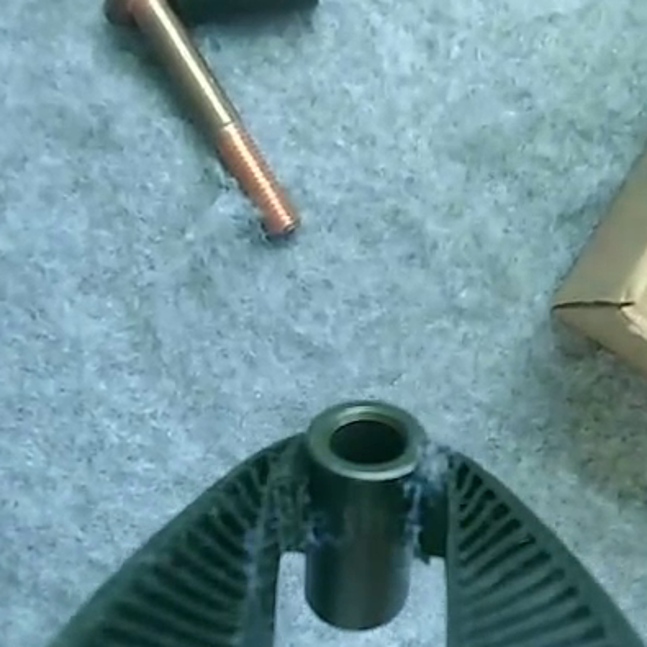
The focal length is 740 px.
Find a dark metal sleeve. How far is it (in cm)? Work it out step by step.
Pixel: (361, 444)
Edges: (364, 402), (364, 628)
Size in pixels = 628 - 402 = 226 px
Actual size: about 3.9 cm
Depth = focal length * actual size / size in pixels = 740 * 3.9 / 226 = 12.8 cm
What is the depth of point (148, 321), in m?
0.189
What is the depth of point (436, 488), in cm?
11.7
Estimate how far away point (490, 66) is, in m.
0.197
